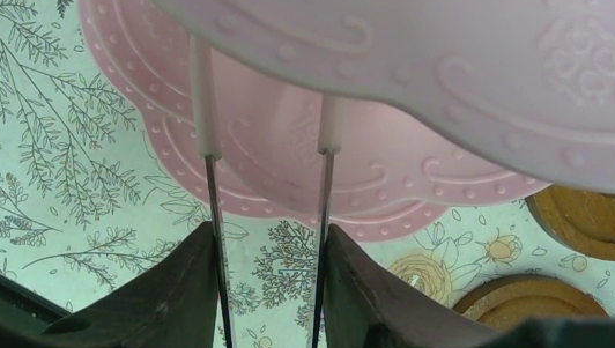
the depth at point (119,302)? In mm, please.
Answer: Estimated at 86 millimetres.
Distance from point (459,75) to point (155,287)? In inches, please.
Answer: roughly 2.6 inches
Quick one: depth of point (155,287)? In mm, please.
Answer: Close to 93 millimetres.
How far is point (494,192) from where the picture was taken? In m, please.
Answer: Its depth is about 0.167 metres.
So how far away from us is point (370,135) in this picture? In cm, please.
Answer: Point (370,135) sits about 17.2 centimetres away.
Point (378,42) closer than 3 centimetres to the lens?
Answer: Nope.
